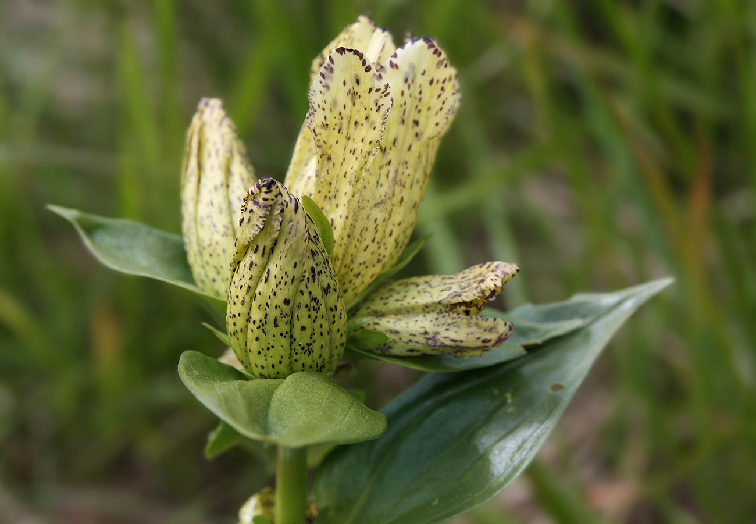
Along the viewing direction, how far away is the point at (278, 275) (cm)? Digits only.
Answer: 12.3
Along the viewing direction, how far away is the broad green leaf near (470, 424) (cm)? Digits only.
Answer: 14.2
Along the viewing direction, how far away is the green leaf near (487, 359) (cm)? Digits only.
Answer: 13.9
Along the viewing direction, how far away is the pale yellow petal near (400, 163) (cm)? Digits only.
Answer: 13.4
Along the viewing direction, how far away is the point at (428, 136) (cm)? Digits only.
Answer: 13.5
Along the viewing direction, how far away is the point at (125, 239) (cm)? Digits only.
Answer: 14.9
